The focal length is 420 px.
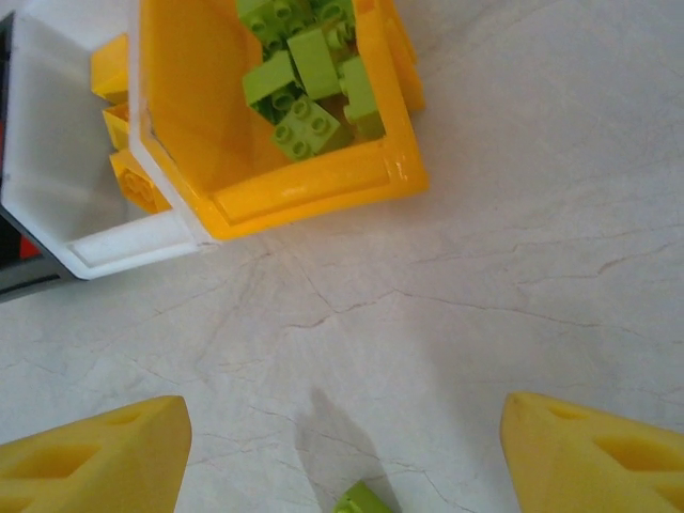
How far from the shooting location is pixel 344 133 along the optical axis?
0.223 m

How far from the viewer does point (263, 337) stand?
0.810 ft

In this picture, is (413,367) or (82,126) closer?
(413,367)

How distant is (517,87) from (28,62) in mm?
297

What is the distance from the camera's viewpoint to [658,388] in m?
0.161

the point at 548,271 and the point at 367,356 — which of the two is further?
the point at 367,356

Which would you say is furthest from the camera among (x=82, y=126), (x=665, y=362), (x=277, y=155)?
(x=82, y=126)

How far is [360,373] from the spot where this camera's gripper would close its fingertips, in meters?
0.127

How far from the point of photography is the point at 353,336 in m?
0.222

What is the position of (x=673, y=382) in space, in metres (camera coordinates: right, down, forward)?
(0.129, 0.048, 0.159)

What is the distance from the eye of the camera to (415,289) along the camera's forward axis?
21.0 centimetres

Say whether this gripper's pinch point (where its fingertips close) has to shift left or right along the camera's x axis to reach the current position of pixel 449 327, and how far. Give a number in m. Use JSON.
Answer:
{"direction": "right", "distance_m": 0.052}

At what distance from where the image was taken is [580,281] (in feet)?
0.584

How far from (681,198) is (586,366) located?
7.7 cm

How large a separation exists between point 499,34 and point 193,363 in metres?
0.256

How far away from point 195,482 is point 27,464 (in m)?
0.219

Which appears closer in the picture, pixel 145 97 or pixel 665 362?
pixel 665 362

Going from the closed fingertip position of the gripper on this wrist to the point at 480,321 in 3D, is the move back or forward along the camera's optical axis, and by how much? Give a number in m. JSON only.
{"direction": "forward", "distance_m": 0.101}

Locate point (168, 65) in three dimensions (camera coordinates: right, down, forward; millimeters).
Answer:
(-85, -96, 209)

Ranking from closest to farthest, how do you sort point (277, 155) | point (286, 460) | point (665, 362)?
point (665, 362) < point (286, 460) < point (277, 155)

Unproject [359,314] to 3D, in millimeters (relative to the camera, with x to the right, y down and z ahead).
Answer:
(12, 30, 221)

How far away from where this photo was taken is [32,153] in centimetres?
25.9

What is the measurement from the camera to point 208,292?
0.888 feet

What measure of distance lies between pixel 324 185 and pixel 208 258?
0.116 metres

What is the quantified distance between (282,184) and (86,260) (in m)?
0.157

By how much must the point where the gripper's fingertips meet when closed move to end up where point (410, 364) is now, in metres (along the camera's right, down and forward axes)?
(0.035, 0.017, 0.113)

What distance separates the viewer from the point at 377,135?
0.216 metres
